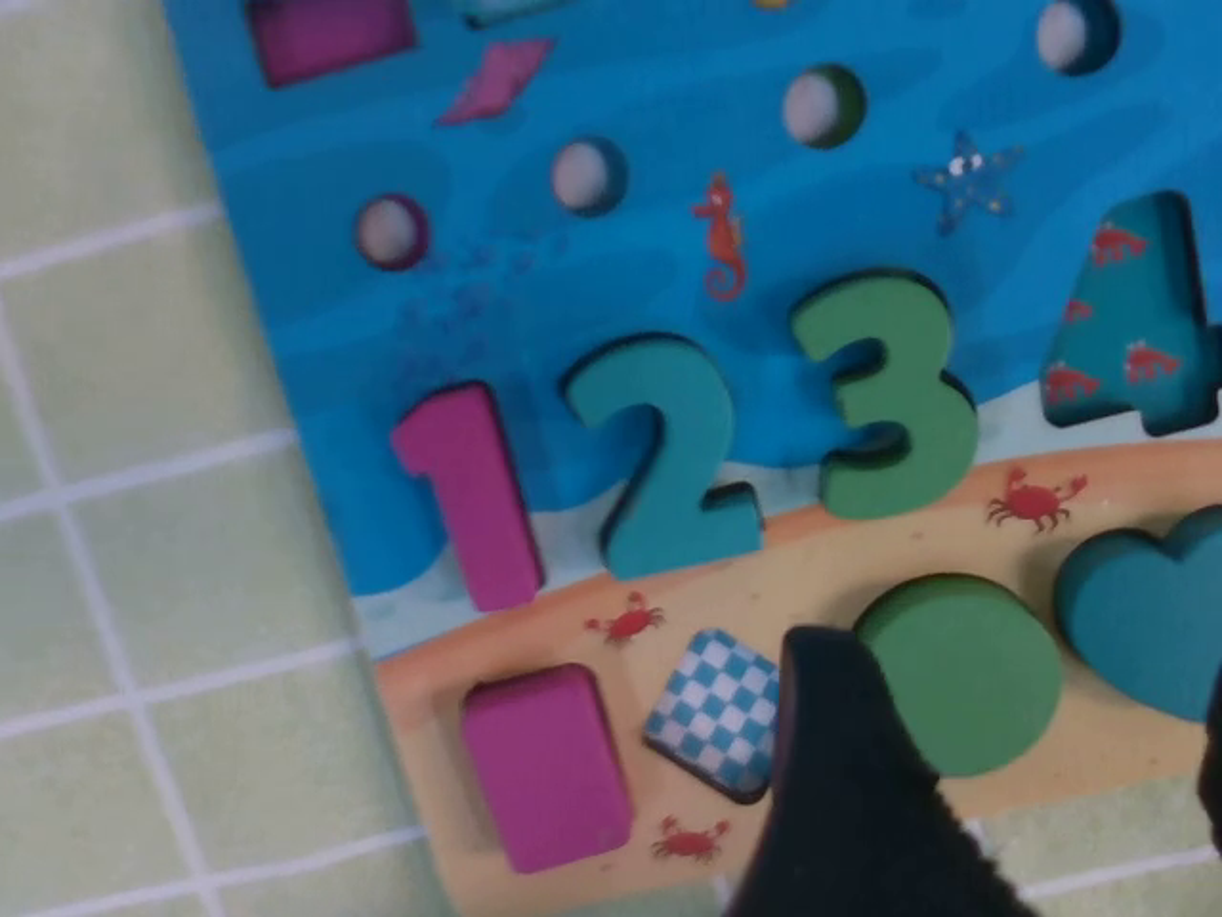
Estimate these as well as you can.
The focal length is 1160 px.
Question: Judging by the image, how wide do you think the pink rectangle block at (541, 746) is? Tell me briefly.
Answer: My estimate is 24 mm.

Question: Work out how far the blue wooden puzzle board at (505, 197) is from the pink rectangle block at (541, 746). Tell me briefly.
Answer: Best guess: 92 mm.

